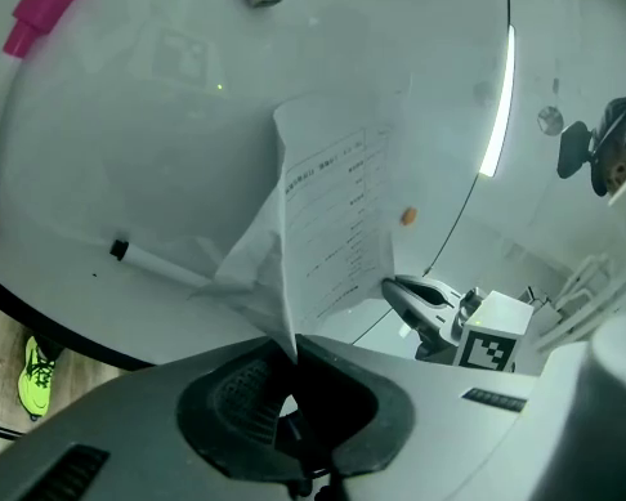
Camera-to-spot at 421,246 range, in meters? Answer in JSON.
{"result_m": 0.479}
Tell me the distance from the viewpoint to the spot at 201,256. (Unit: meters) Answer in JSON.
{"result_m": 0.107}
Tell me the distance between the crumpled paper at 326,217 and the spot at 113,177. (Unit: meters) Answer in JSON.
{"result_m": 0.141}
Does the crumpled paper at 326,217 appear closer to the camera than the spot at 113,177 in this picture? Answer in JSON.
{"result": false}
